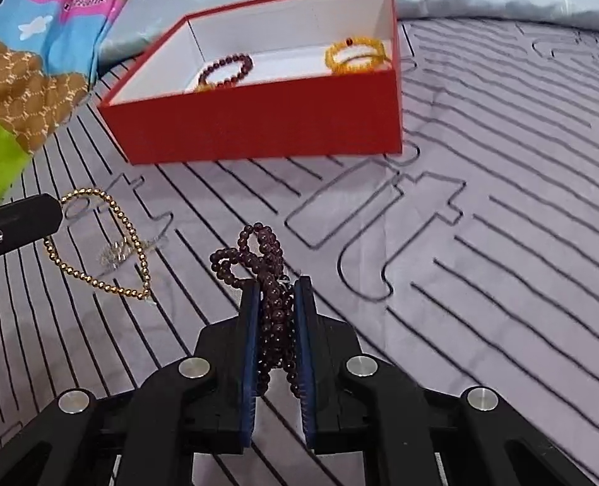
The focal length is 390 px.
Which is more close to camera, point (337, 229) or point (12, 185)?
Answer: Point (337, 229)
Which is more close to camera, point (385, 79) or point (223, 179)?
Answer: Point (385, 79)
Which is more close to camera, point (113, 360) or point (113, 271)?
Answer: Point (113, 360)
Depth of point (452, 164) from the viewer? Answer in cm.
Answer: 23.8 cm
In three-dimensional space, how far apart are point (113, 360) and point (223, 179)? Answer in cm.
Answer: 14.8 cm
